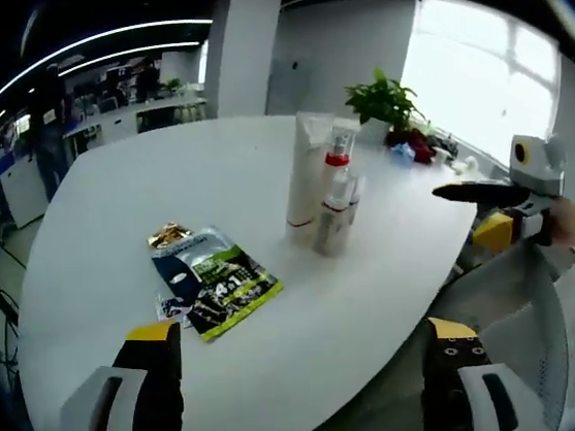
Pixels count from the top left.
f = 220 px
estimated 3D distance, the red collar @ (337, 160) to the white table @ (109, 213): 17.1 inches
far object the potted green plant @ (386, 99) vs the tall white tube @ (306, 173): the potted green plant
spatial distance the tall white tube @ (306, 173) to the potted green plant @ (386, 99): 35.0 inches
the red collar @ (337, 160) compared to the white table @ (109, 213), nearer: the red collar
